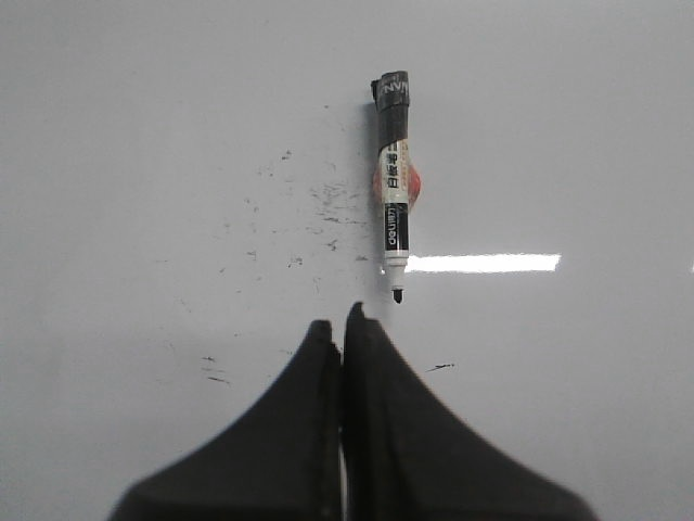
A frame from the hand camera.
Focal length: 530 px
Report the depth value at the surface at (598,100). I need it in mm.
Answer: 345 mm.
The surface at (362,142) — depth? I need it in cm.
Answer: 34.3 cm.
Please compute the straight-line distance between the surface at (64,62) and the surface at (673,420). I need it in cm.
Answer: 43.8 cm.
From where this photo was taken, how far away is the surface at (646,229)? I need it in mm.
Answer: 337 mm.
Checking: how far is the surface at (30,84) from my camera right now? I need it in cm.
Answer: 34.4 cm.
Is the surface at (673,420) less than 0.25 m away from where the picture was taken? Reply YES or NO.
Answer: NO.
